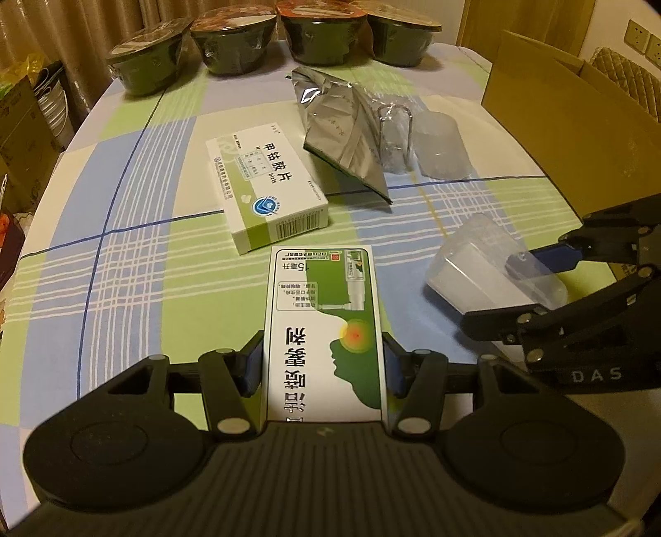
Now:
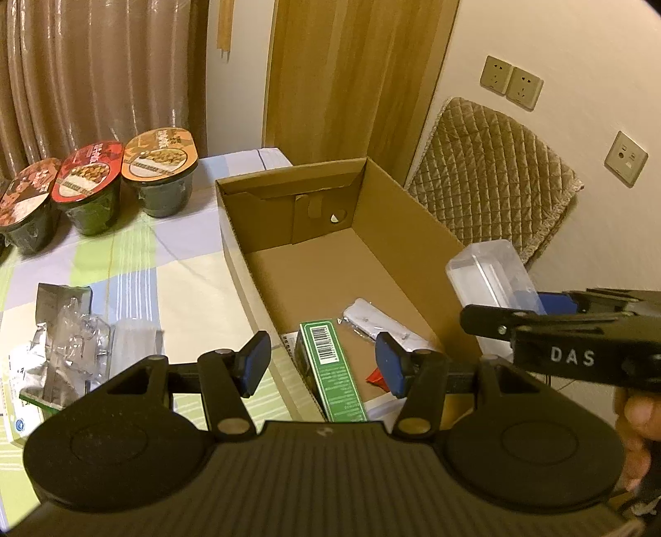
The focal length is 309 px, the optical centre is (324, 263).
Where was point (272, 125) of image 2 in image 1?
[470, 29]
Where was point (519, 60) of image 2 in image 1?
[654, 29]
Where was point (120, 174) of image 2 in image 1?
[365, 13]
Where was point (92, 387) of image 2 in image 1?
[385, 174]
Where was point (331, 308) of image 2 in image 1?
hidden
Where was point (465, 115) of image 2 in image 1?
[615, 63]
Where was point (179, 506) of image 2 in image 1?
on the gripper
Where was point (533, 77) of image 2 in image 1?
out of view
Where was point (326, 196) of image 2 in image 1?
hidden
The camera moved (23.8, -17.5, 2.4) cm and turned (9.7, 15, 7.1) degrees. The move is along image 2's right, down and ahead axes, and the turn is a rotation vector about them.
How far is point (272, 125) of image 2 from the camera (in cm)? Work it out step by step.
Same point in image 1: (470, 29)
Lens distortion: too large to triangulate
Depth by eye ≈ 62.7 cm
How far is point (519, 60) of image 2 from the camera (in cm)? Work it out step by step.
Same point in image 1: (654, 29)
Lens distortion: too large to triangulate
Depth by eye ≈ 50.1 cm
